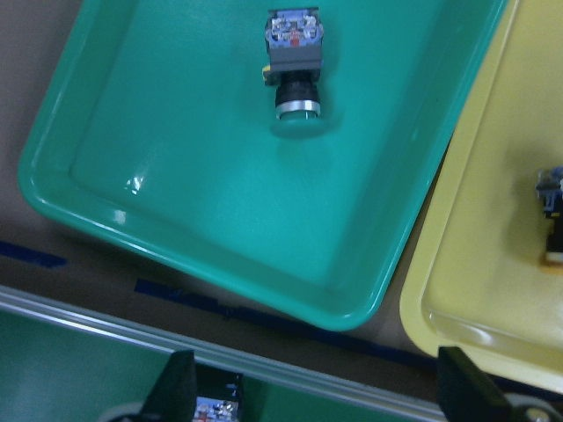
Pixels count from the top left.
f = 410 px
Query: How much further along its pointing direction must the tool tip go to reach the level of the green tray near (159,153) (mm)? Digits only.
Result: 134
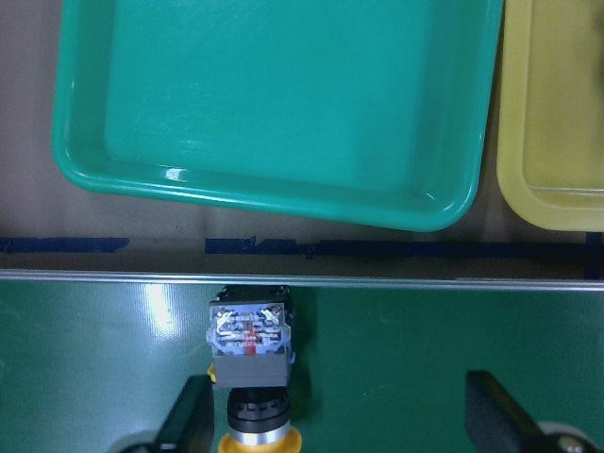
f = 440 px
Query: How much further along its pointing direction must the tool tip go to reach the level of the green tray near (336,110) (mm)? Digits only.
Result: 126
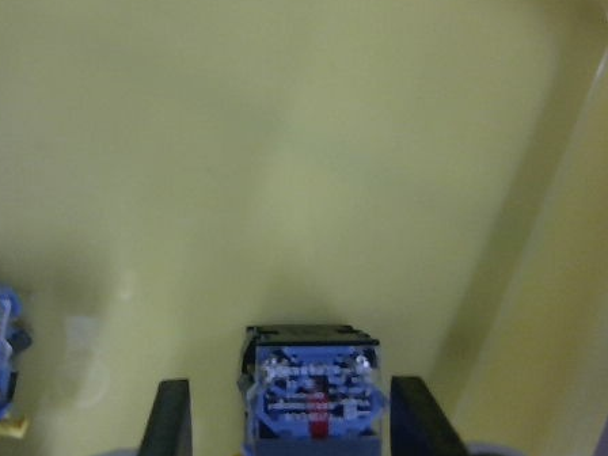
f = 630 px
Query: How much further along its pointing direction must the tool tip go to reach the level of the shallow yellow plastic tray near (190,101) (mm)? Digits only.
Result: 36
